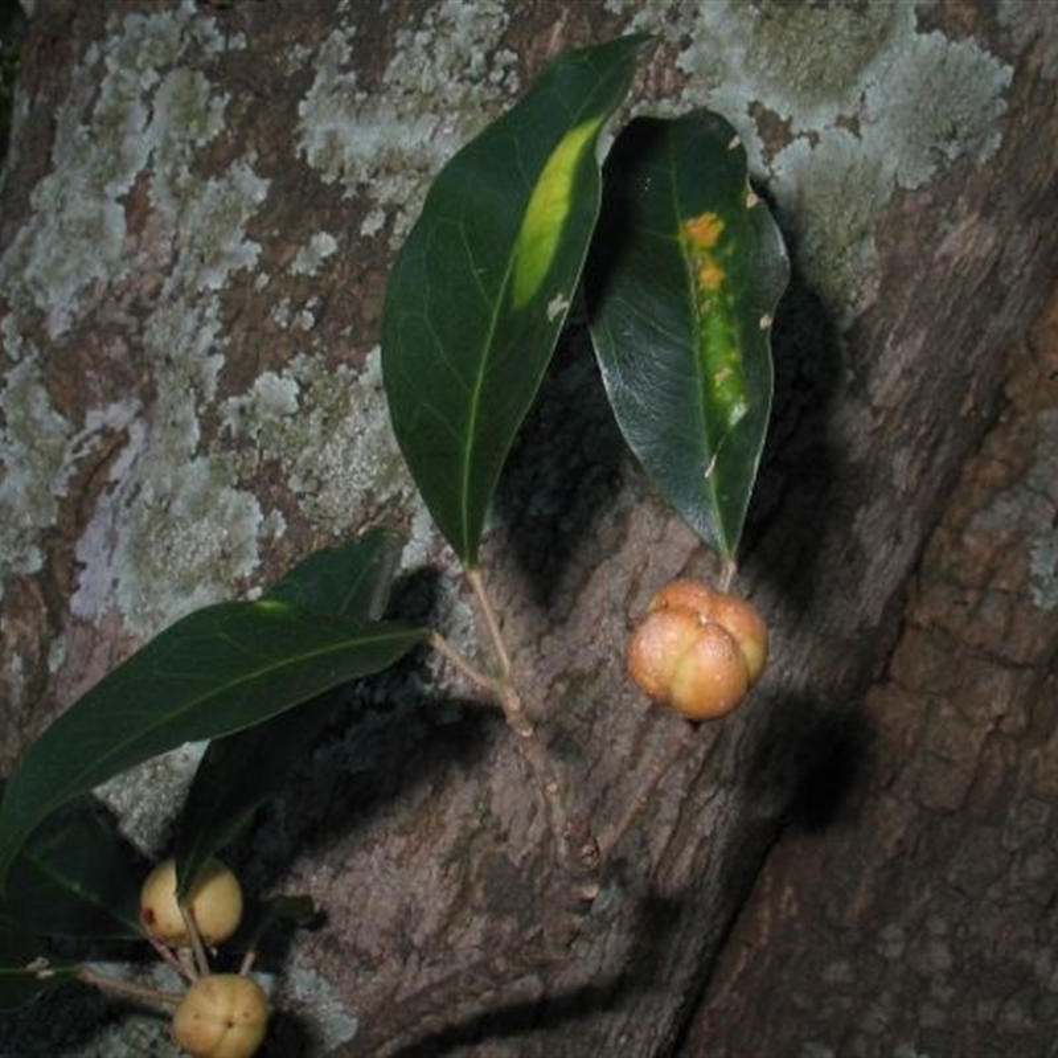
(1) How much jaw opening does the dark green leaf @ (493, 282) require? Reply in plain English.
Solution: Side to side, the width of the dark green leaf @ (493, 282) is about 1.0 in.
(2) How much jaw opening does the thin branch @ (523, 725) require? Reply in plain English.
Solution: Side to side, the width of the thin branch @ (523, 725) is about 0.1 in.
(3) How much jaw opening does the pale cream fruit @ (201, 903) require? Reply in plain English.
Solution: Side to side, the width of the pale cream fruit @ (201, 903) is about 0.6 in.
